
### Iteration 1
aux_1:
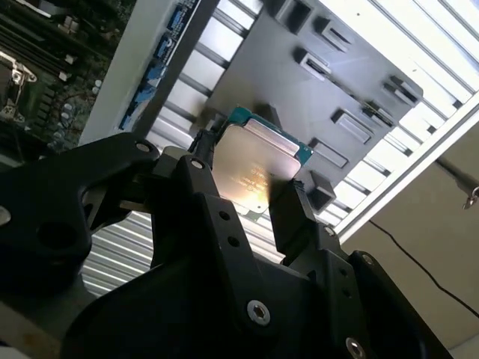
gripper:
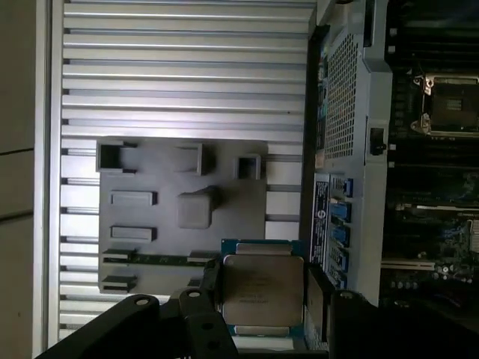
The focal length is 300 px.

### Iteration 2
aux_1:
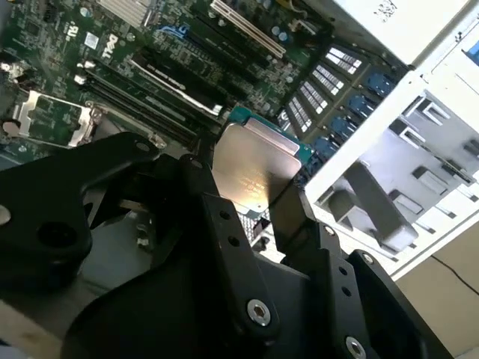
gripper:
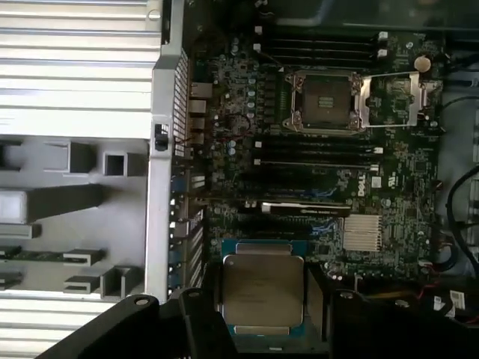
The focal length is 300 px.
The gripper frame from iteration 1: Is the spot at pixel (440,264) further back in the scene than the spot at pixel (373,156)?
Yes.
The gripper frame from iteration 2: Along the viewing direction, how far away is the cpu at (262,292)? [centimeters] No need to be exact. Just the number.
16
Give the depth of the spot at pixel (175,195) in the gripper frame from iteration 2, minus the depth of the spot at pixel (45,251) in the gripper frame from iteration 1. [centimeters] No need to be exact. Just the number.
-15
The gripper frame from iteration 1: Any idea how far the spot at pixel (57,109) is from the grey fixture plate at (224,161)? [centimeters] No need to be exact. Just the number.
23
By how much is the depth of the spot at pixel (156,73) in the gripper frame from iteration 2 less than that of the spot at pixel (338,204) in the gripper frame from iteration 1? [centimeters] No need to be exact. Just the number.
4
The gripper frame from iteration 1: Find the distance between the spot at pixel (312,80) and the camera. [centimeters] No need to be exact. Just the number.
36
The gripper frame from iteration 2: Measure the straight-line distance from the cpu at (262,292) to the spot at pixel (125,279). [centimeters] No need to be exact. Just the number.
26
